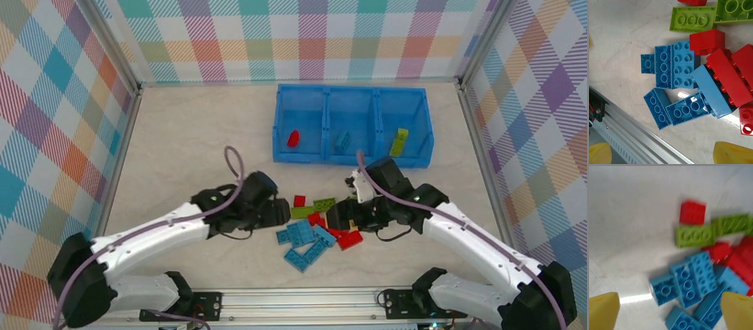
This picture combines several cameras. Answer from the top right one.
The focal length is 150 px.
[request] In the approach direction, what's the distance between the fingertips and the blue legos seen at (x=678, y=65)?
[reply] Roughly 13.9 centimeters ahead of the tips.
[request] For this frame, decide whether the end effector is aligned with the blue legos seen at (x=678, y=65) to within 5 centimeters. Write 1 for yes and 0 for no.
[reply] 1
